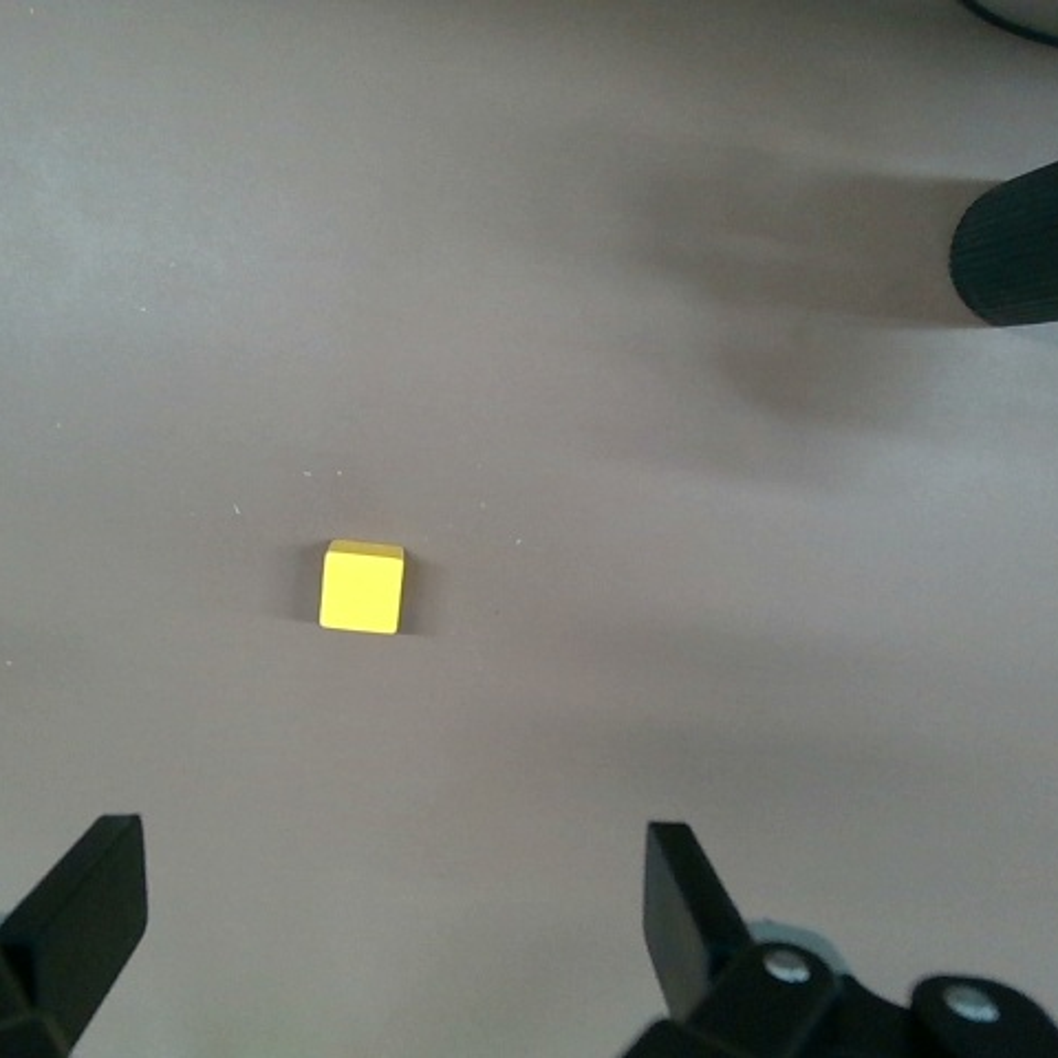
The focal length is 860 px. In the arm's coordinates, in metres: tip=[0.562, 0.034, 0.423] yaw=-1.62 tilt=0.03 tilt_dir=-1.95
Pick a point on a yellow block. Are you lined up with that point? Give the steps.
Yellow block: at (362, 574)
Going straight down, the gripper lands at: (418, 541)
Offset right in the image ~ -0.034 m
Offset up in the image ~ -0.011 m
Image right, in the arm's axes = (cos(yaw), sin(yaw)) = (cos(-1.62), sin(-1.62)) = (-0.049, -0.999)
Image up, in the arm's axes = (-sin(yaw), cos(yaw)) = (0.999, -0.049)
Move = offset right * image right + offset up * image up = -0.034 * (-0.049, -0.999) + (-0.011) * (0.999, -0.049) = (-0.009, 0.035) m
New position = tip + move = (0.562, 0.034) + (-0.009, 0.035) = (0.553, 0.069) m
Length of the move = sqrt((-0.009)**2 + 0.035**2) = 0.036 m
Lined up (within 0.02 m)? 0.036 >= 0.02, so no
